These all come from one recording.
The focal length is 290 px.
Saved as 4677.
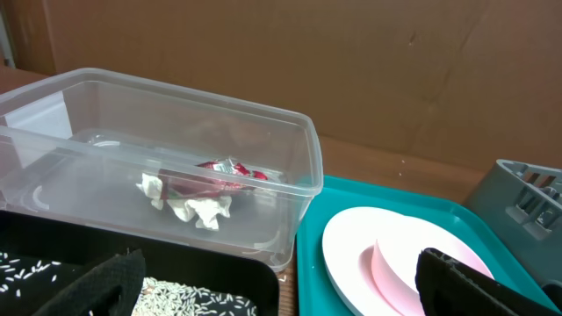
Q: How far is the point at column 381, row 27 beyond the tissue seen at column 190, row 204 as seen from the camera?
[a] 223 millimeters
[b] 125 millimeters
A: [a] 223 millimeters
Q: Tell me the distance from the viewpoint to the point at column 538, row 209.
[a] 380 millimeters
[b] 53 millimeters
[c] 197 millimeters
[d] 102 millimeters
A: [a] 380 millimeters
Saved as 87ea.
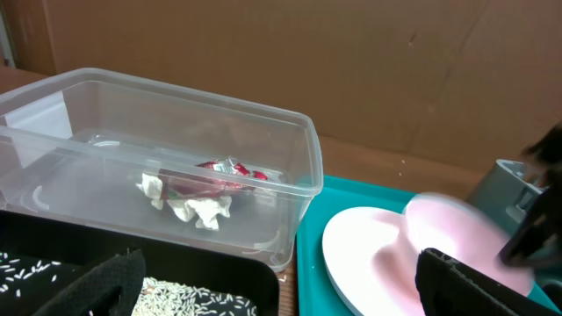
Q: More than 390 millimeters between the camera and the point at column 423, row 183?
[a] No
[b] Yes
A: [b] Yes
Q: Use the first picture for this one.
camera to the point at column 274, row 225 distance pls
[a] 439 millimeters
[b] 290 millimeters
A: [b] 290 millimeters
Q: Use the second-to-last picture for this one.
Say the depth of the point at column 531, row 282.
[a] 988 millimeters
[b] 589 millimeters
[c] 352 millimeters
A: [c] 352 millimeters
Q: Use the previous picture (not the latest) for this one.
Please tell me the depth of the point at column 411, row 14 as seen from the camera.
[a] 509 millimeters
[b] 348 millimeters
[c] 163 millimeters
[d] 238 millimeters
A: [a] 509 millimeters
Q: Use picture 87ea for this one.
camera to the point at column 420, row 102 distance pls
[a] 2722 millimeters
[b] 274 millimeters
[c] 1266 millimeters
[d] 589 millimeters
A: [d] 589 millimeters
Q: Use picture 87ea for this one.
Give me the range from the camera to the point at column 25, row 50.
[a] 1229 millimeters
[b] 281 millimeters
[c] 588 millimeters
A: [c] 588 millimeters
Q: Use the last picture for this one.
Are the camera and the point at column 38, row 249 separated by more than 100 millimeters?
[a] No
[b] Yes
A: [b] Yes
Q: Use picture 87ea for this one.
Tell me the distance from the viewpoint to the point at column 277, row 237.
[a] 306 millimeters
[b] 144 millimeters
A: [a] 306 millimeters
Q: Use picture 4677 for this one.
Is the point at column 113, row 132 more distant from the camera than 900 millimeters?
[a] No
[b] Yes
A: [a] No
